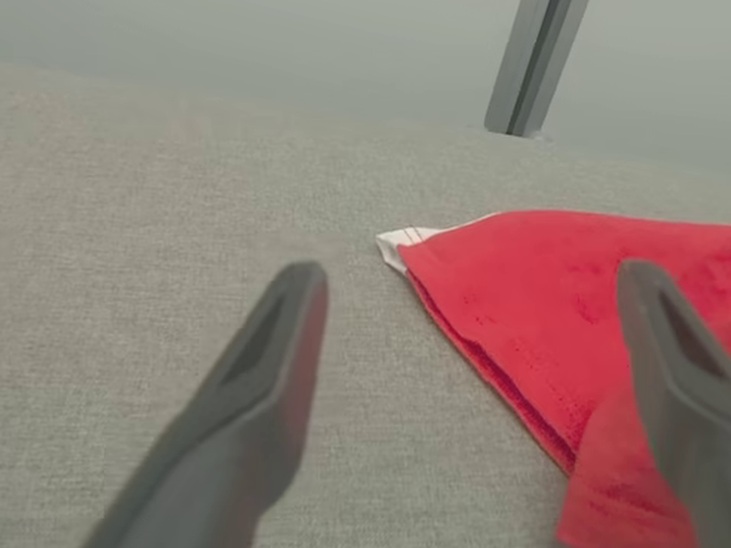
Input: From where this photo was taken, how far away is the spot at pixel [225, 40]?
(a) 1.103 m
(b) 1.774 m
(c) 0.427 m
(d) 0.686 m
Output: (d) 0.686 m
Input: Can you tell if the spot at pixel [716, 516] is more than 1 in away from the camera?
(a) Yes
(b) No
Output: (a) Yes
